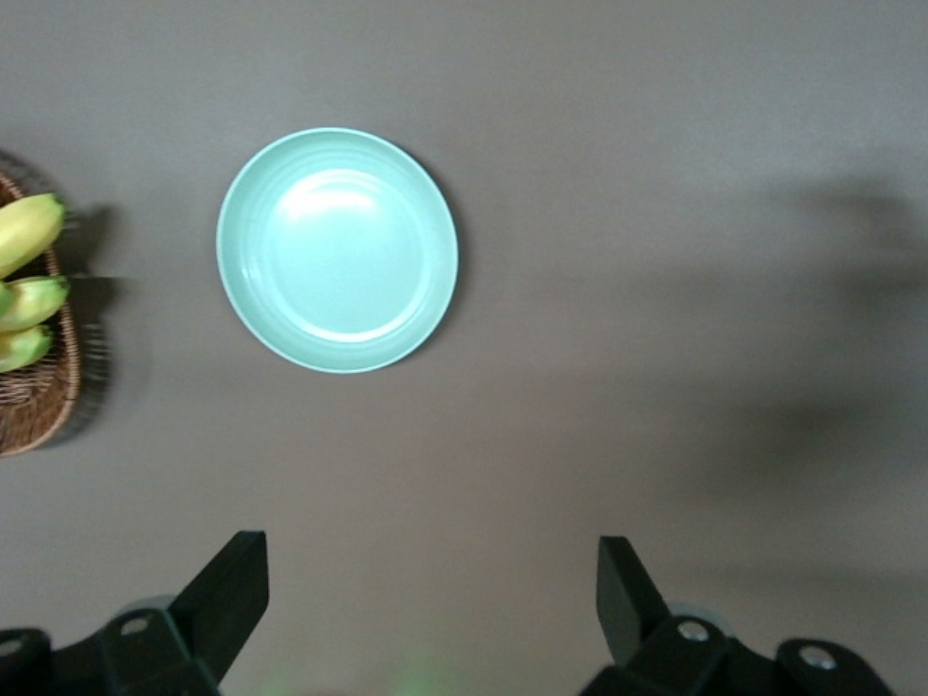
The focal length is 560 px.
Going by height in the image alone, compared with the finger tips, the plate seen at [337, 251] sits higher.
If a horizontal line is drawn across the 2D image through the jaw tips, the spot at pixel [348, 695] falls below it.
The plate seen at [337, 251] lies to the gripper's left.
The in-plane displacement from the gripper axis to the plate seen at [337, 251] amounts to 10.2 centimetres left and 12.2 centimetres up.
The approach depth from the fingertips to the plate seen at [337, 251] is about 32.7 centimetres.
